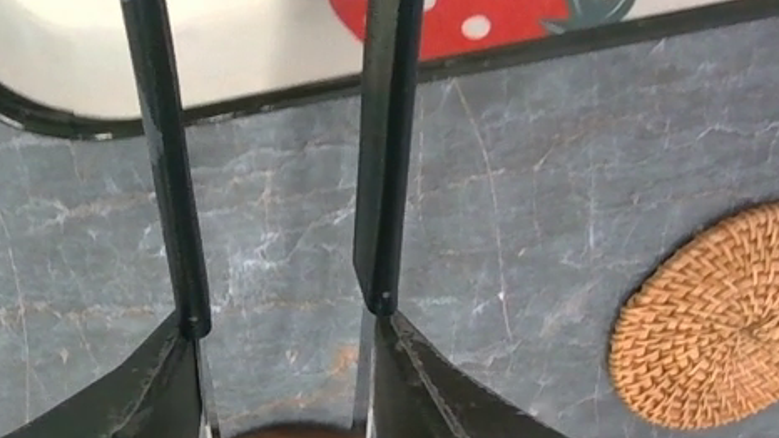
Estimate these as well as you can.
[request] Panning which way, right or left, would bring the woven coaster near (741, 315) through the centre of the view before it exits? Return JSON.
[reply] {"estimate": "right"}
[request] For a narrow frame that holds only half the photo, left or right, which half should go in so the woven coaster near (741, 315) is included? Return JSON.
[reply] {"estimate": "right"}
